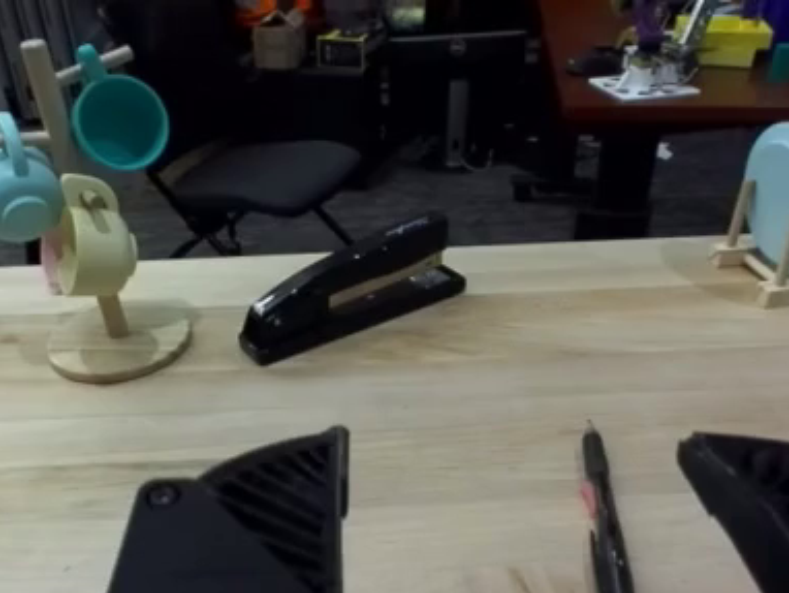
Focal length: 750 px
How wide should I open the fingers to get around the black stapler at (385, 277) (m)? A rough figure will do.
0.06

